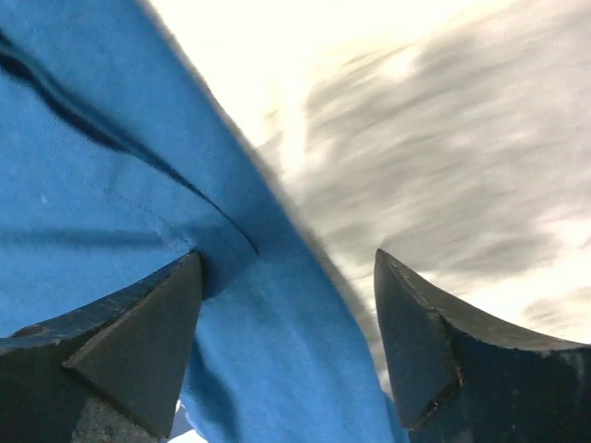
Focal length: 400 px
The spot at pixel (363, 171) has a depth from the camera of 135 mm.
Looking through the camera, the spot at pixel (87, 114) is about 136 mm away.
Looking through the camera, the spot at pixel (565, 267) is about 137 mm away.
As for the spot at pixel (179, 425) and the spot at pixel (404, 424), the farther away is the spot at pixel (179, 425).
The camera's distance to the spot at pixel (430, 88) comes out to 119 mm.
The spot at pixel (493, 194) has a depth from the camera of 130 mm.
